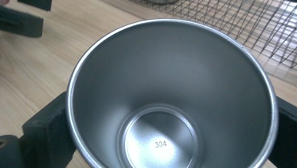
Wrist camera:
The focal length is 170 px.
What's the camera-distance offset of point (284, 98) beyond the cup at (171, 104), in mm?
77
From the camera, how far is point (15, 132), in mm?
180
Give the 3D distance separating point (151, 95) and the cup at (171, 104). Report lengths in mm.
15
